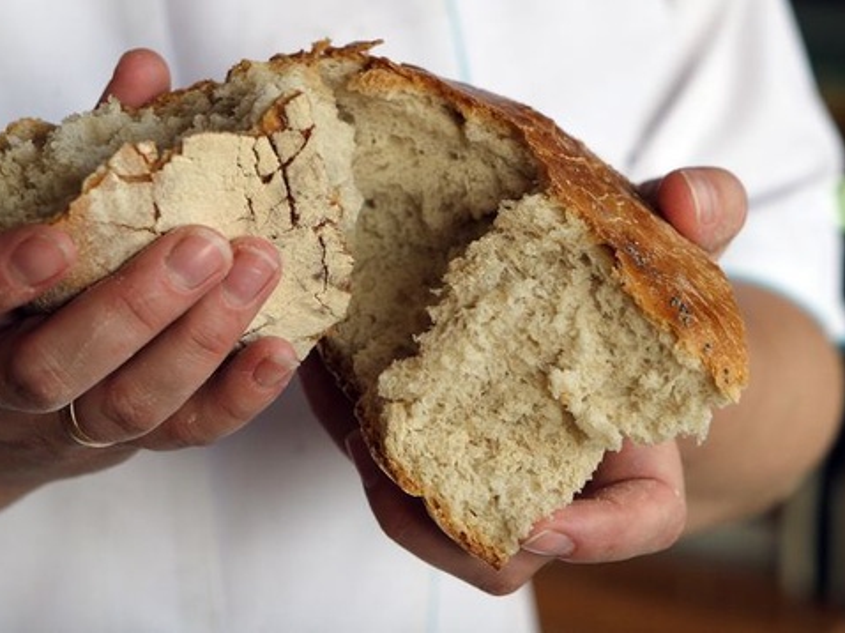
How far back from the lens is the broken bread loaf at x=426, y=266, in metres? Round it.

0.50 m.

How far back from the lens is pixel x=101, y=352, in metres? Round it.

0.41 m.

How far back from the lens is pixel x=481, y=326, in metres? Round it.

0.47 m.

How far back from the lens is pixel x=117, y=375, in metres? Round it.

0.42 m.

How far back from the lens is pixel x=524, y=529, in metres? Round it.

0.47 m.

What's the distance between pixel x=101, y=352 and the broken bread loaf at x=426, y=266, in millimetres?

117 mm.

